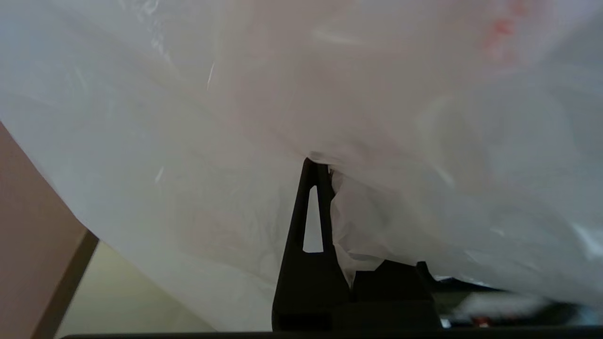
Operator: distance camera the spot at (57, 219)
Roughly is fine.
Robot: 0.37 metres from the camera.
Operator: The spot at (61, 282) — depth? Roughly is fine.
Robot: About 0.36 metres.
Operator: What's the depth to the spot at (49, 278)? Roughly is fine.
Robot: Estimated at 0.35 metres.
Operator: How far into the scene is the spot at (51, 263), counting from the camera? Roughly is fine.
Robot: Estimated at 0.35 metres.
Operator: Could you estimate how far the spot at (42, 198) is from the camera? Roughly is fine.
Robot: Roughly 0.35 metres from the viewpoint.
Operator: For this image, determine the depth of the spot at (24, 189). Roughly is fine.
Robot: Maybe 0.33 metres.
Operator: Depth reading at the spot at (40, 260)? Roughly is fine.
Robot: Close to 0.34 metres.
